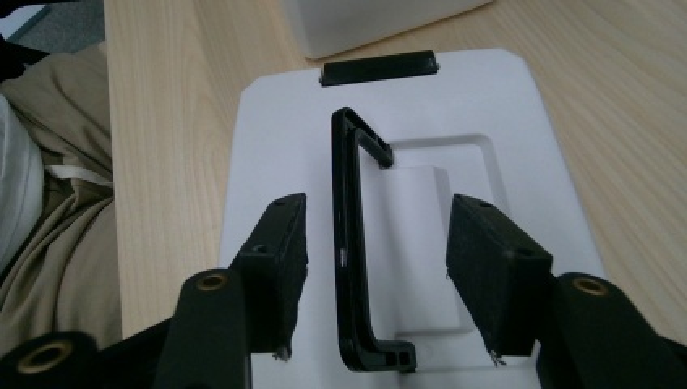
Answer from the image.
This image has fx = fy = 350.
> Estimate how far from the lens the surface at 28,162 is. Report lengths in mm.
Looks like 333 millimetres.
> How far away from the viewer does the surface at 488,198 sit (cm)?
I'd estimate 17.5 centimetres.
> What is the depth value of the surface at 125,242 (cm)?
It's 21.3 centimetres away.
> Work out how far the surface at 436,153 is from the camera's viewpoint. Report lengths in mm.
I'd say 187 millimetres.
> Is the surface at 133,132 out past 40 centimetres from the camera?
No.
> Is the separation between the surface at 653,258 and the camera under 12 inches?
Yes.
